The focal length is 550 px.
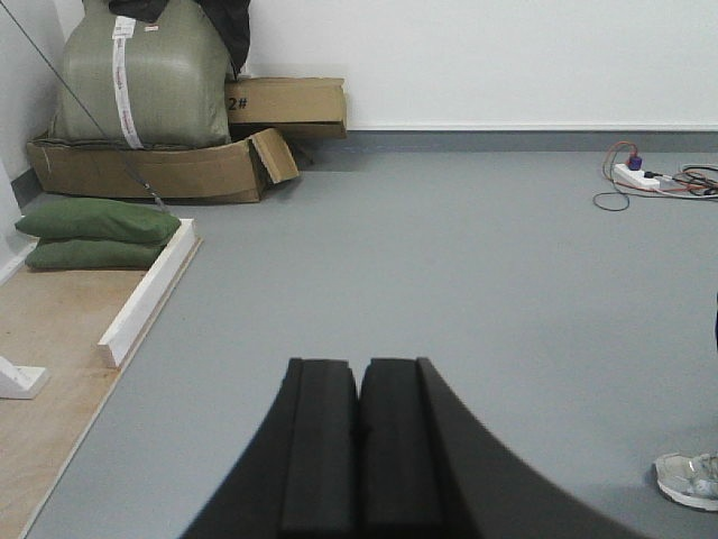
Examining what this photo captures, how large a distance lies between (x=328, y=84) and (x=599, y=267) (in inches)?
50.44

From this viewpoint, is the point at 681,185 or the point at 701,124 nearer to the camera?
the point at 681,185

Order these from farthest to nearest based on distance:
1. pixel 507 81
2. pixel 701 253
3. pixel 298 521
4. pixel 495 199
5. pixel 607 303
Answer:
1. pixel 507 81
2. pixel 495 199
3. pixel 701 253
4. pixel 607 303
5. pixel 298 521

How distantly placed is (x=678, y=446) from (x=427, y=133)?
5.736 ft

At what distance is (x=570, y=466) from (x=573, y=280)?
71.0cm

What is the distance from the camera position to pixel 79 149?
2124mm

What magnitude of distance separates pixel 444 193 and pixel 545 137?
0.662 meters

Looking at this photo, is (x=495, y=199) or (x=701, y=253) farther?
(x=495, y=199)

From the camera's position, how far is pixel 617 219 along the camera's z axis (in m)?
2.053

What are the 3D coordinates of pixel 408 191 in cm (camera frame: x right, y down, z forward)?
(21.0, -24.7, 229.4)

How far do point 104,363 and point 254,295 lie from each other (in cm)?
45.2

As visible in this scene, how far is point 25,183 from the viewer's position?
7.508ft

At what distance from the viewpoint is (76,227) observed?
5.778ft

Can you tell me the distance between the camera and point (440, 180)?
2.383m

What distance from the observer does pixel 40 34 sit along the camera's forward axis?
239.1 cm

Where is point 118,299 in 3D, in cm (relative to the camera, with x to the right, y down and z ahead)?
(-71.2, 14.3, 166.9)

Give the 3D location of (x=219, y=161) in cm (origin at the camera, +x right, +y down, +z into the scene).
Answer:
(-52.3, -34.1, 210.8)

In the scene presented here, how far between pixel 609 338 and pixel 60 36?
8.305ft

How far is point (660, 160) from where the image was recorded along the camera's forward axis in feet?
8.203

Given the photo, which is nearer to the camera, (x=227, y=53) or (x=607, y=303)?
(x=607, y=303)

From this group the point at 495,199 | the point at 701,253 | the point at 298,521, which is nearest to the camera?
the point at 298,521

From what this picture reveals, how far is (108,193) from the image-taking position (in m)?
2.250

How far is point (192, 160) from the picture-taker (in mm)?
2096
